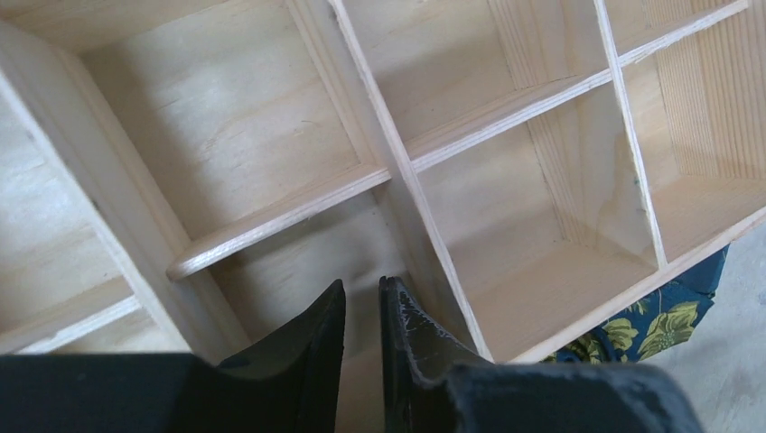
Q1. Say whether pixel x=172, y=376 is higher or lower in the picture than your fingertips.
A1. Lower

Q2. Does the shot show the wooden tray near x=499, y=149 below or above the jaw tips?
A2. Above

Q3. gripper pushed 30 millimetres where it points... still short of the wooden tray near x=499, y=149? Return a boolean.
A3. True

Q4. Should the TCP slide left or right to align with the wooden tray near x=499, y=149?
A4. right

